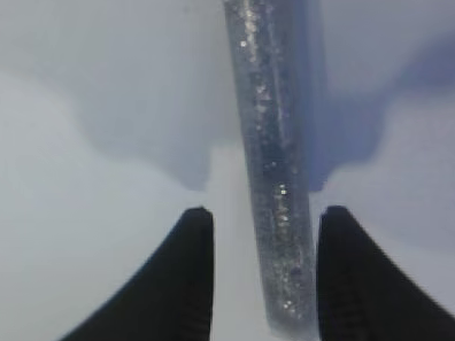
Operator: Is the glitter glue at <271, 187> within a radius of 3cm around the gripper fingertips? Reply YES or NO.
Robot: YES
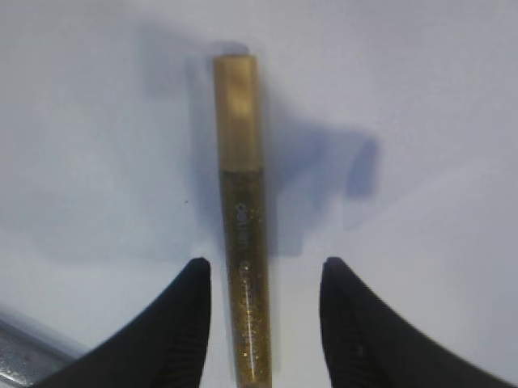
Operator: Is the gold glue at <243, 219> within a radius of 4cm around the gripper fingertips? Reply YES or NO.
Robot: YES
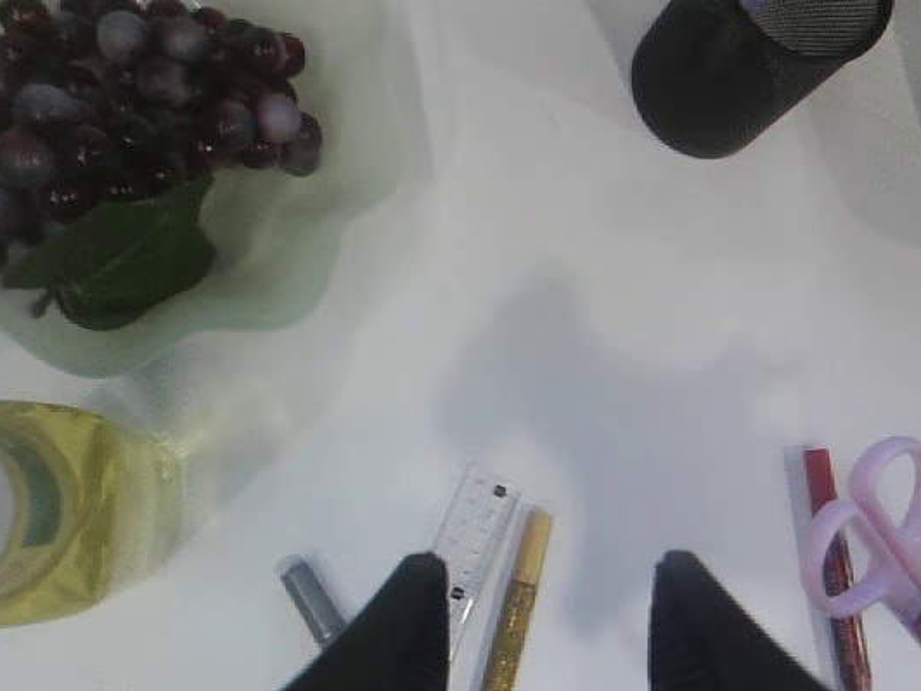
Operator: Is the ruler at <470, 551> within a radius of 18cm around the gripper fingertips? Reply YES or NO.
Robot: NO
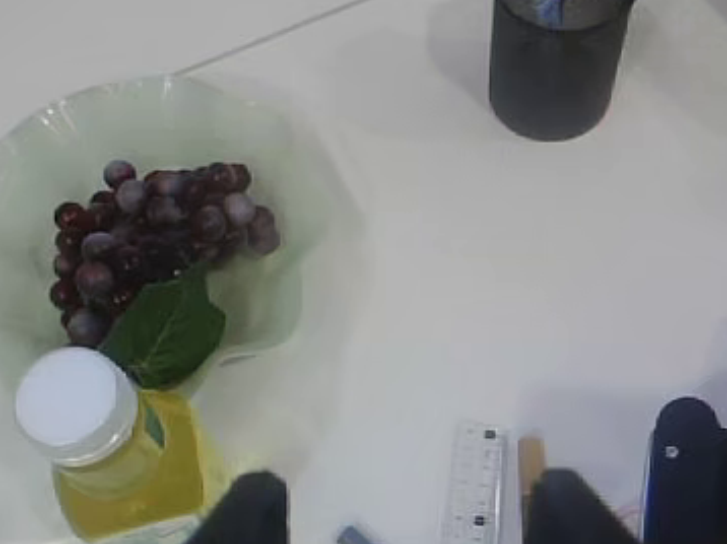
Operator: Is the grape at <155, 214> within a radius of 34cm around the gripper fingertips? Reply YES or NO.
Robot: NO
